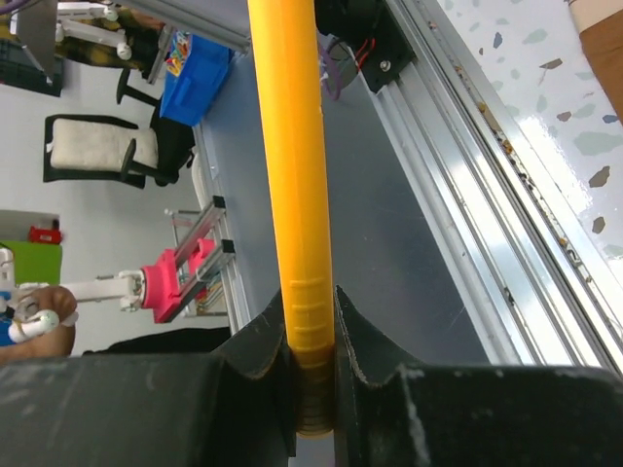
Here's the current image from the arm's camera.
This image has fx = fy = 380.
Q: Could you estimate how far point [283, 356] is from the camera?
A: Point [283, 356] sits about 2.9 in away.
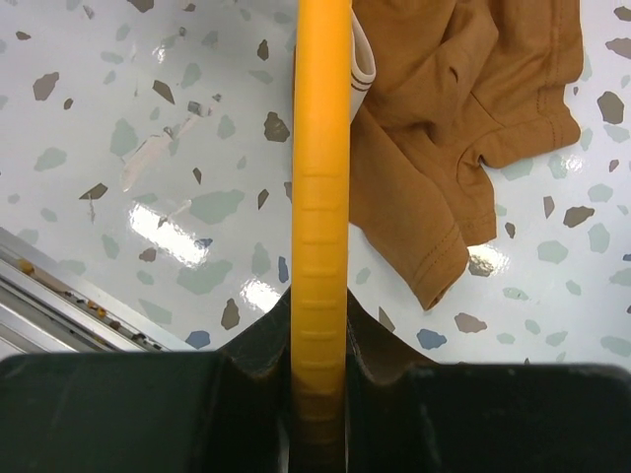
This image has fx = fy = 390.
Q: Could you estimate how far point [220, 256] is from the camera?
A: Point [220, 256] sits about 9.5 in away.
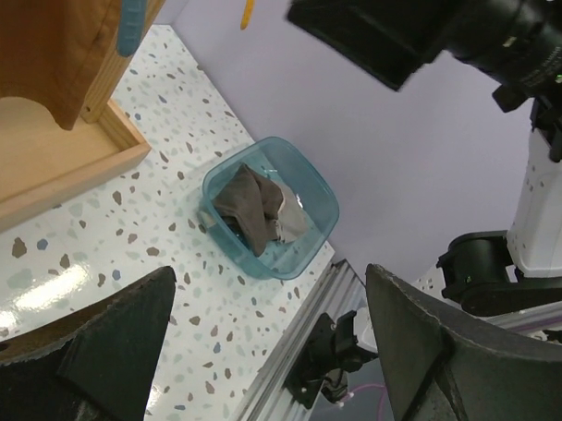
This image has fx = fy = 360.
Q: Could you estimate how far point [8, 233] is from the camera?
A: Point [8, 233] sits about 17.8 in away.
